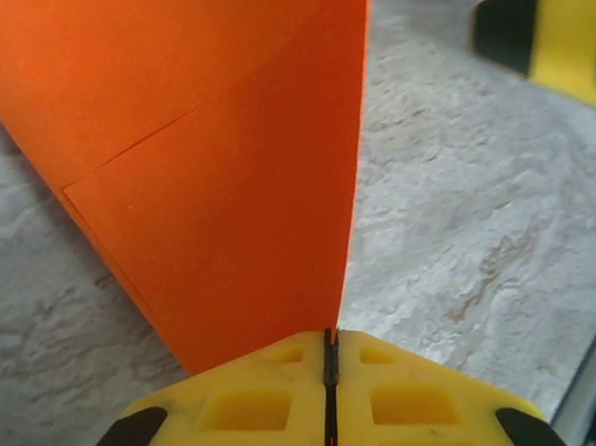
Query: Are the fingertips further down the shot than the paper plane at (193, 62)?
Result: yes
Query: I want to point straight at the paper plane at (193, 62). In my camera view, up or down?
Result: up
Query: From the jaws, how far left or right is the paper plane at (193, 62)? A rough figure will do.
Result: left by 30 mm
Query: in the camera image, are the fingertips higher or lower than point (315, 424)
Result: higher
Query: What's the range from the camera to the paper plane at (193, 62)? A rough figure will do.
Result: about 106 mm
